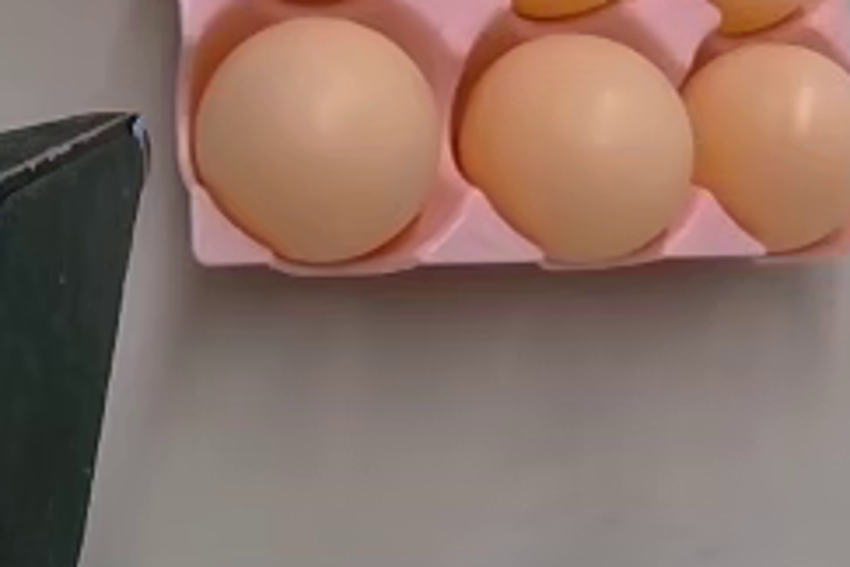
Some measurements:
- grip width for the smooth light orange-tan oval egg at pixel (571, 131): 0.04 meters
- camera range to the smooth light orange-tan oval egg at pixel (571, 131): 0.22 meters
